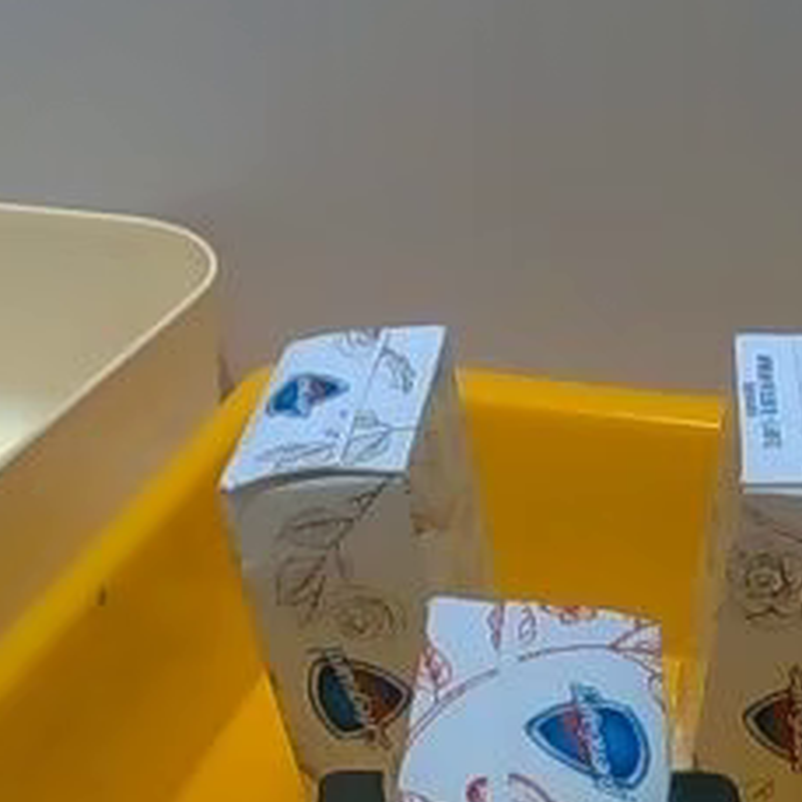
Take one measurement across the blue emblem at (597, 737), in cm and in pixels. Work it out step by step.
Real span ~ 1.4 cm
Edge pixels: (555, 708), (647, 772)
Span in the image = sqrt((647 - 555)**2 + (772 - 708)**2) = 112 px
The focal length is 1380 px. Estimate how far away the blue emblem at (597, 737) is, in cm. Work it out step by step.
Distance = focal length * real span / span in the image = 1380 * 1.4 / 112 = 17.2 cm
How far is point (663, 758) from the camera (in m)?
0.173
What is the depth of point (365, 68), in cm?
37.8
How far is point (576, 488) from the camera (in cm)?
33.7
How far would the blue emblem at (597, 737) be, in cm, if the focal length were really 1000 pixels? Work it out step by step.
Distance = focal length * real span / span in the image = 1000 * 1.4 / 112 = 12.5 cm
